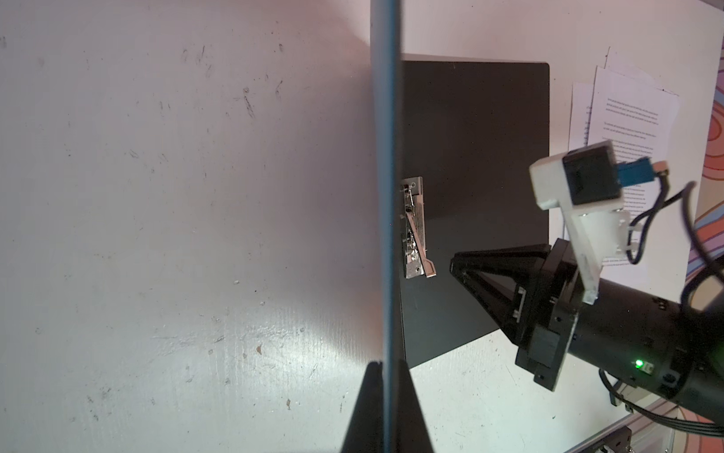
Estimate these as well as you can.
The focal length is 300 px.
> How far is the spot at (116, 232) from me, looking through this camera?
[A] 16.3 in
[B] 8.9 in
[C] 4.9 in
[B]
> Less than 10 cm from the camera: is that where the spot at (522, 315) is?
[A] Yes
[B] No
[B]
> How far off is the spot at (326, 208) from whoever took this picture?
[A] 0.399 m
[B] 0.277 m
[B]
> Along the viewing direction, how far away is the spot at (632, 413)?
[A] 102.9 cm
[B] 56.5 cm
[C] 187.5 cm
[B]
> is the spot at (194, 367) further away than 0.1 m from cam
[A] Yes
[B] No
[A]
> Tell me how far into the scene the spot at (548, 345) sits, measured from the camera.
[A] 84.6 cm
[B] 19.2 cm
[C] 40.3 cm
[B]
